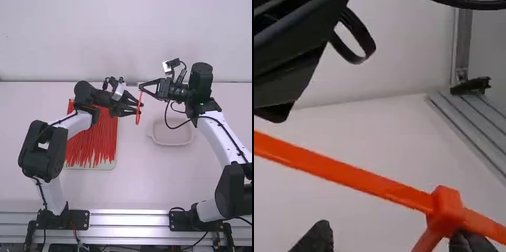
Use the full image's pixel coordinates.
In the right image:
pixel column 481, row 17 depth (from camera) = 34.3 inches.
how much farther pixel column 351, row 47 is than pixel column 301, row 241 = 30.2 inches.
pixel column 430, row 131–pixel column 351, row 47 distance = 11.4 inches.
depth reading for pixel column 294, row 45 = 3.7 inches.
